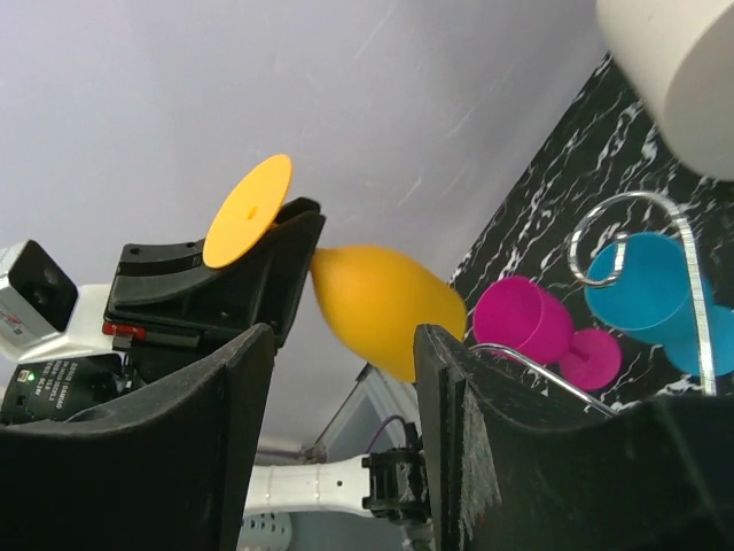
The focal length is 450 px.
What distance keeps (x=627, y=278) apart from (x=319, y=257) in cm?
28.8

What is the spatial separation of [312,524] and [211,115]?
0.721 meters

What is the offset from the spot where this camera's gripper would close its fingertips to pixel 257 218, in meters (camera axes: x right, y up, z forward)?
(-0.052, 0.050, 0.096)

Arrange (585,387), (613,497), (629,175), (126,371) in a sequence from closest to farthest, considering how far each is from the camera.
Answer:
1. (613,497)
2. (126,371)
3. (585,387)
4. (629,175)

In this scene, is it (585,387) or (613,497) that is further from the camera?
(585,387)

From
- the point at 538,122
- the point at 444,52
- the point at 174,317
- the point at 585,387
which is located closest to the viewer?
the point at 174,317

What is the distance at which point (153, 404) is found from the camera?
7.7 centimetres

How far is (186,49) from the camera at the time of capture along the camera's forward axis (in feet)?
1.753

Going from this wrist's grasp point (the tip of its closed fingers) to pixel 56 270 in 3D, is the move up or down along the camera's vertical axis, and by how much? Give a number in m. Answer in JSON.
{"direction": "up", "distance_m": 0.022}

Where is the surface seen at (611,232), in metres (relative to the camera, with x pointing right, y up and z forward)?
(0.312, 0.061, 0.573)

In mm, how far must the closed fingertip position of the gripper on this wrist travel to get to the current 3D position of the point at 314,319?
640

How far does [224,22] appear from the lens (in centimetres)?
53.3

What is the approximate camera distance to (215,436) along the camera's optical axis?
0.282 ft

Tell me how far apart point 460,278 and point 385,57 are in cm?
36.3

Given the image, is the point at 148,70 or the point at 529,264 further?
the point at 529,264

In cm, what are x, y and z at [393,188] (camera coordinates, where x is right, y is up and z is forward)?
(4.1, 14.3, 71.2)

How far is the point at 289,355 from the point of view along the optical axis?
802mm

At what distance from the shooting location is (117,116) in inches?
21.42

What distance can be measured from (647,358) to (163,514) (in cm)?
54.0

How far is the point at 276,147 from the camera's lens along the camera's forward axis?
0.623m

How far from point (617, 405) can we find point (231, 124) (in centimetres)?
57.7

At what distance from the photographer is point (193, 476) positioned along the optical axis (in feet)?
0.245

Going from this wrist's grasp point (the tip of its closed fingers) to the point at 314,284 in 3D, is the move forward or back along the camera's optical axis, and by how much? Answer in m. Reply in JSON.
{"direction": "forward", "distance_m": 0.137}

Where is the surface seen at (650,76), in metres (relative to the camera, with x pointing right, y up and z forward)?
(0.236, 0.170, 0.372)

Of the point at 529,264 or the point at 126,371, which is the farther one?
the point at 529,264

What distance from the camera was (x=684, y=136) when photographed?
388mm

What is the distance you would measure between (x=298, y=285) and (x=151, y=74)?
0.421 m
